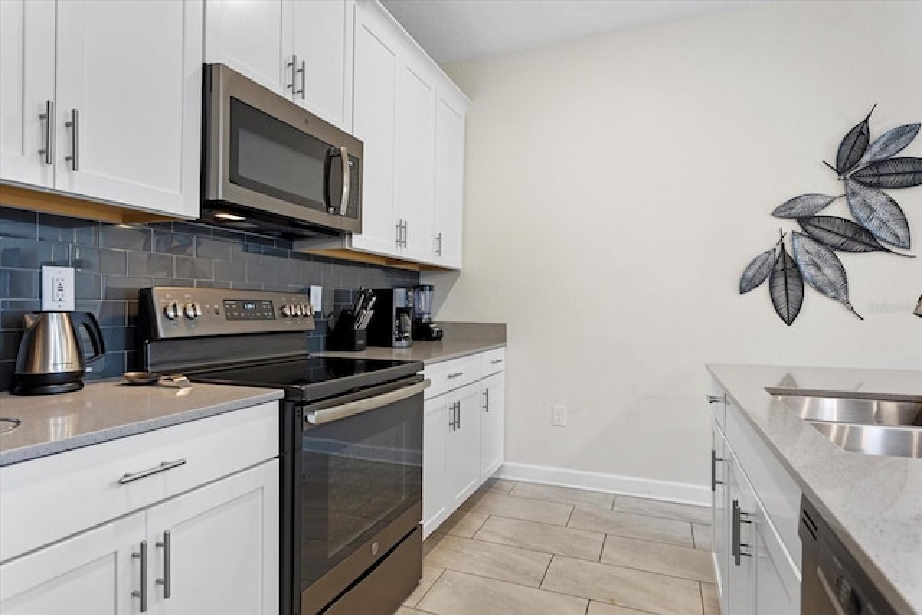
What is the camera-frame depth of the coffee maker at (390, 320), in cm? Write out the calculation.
Edge pixels: (392, 287), (392, 347)
Physical size parallel to the image plane ≈ 31.3 cm
Size in pixels = 347 − 287 = 60 px
Focal length ≈ 540 px
Depth = focal length × physical size ÷ size in pixels = 540 × 31.3 ÷ 60 = 281.7 cm
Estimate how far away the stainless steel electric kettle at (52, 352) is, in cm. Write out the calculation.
Edge pixels: (16, 353), (105, 352)
Physical size parallel to the image plane ≈ 20.9 cm
Size in pixels = √((105 − 16)² + (353 − 352)²) = 89 px
Depth = focal length × physical size ÷ size in pixels = 540 × 20.9 ÷ 89 = 126.8 cm
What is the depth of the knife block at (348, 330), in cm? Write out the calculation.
Edge pixels: (347, 308), (347, 351)
Physical size parallel to the image plane ≈ 20.2 cm
Size in pixels = 351 − 308 = 43 px
Depth = focal length × physical size ÷ size in pixels = 540 × 20.2 ÷ 43 = 253.7 cm
